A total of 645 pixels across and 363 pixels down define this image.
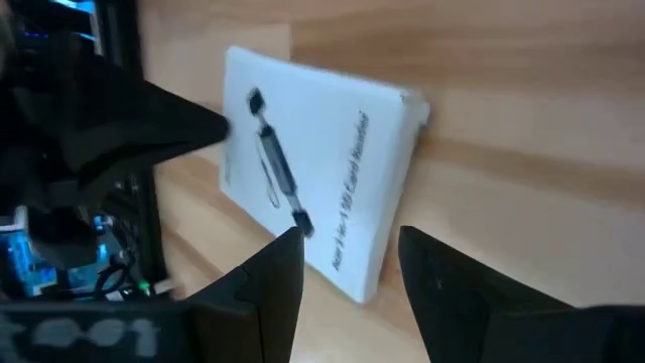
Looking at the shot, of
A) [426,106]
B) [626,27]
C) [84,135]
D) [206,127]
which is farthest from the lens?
[206,127]

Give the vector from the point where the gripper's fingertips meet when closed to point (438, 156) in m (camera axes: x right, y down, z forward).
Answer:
(0.031, -0.029, 0.009)

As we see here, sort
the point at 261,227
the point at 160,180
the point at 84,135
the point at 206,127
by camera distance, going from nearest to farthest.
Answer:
the point at 84,135 < the point at 206,127 < the point at 261,227 < the point at 160,180

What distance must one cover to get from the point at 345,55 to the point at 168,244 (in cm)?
33.2

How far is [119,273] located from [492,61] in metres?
0.448

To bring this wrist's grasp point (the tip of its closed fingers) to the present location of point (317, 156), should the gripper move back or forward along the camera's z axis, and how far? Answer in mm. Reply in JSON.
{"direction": "forward", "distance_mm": 34}

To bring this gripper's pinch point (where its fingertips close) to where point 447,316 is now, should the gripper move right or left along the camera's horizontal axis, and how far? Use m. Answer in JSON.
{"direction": "right", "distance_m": 0.017}

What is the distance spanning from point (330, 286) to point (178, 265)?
0.257 meters

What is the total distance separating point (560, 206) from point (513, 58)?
0.149 feet

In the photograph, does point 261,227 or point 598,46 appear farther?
point 261,227

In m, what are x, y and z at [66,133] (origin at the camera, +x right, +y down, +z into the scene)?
(-0.113, -0.022, 0.141)

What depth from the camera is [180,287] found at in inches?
14.69

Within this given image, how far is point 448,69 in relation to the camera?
111 millimetres

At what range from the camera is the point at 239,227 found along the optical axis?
0.242m

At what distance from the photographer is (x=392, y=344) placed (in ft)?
0.492

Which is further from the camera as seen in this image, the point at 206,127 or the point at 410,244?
the point at 206,127

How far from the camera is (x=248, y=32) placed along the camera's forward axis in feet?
0.632

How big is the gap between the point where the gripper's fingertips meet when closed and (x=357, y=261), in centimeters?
3.1

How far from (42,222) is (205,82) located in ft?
0.443

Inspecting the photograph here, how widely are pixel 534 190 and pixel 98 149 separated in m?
0.182

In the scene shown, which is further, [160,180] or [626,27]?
[160,180]

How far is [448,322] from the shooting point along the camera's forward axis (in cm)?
7.3

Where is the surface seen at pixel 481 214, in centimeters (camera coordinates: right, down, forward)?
(5.3, 1.0, 11.1)

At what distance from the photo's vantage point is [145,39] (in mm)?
325

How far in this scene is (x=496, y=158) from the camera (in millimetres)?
105

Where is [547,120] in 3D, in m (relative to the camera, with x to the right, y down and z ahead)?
(0.064, -0.018, 0.093)

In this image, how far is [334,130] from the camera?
5.29 inches
